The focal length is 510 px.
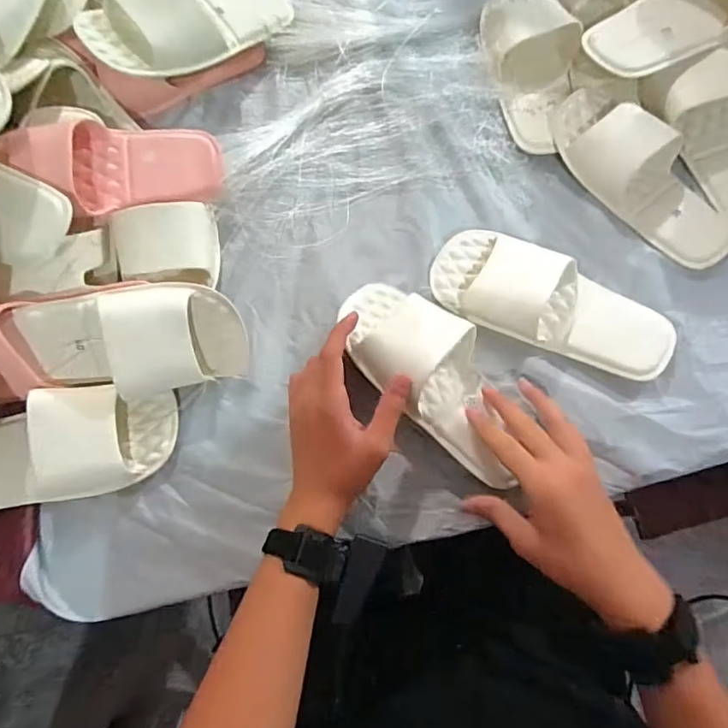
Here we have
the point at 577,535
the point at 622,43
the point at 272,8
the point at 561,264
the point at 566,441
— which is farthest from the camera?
the point at 272,8

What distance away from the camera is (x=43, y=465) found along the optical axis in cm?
46.0

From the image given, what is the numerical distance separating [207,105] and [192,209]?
165 millimetres

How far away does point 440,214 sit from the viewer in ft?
1.774

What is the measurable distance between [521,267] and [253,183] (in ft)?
0.993

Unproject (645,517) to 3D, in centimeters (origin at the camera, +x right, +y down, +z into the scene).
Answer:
(45.2, 24.6, 81.2)

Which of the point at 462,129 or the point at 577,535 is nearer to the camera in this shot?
the point at 577,535

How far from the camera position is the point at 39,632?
1.038 metres

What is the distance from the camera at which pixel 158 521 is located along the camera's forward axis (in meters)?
0.478

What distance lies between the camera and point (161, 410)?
49.8cm

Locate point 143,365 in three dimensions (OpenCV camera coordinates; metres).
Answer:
(-0.202, 0.001, 0.470)

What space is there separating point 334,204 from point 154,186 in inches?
7.36

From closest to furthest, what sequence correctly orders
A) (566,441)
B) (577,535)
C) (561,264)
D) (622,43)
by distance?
(577,535), (566,441), (561,264), (622,43)

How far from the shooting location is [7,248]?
0.459 m

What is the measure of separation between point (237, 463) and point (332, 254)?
0.235 meters

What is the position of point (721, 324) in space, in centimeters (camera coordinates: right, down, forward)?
(35.8, -3.9, 50.0)

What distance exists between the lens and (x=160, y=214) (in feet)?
1.703

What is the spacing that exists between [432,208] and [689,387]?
1.020 feet

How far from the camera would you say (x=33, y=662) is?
1.025 metres

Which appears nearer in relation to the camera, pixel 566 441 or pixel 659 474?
pixel 566 441

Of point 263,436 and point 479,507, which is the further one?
point 263,436

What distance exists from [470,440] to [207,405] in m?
0.254

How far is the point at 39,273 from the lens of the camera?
19.20 inches
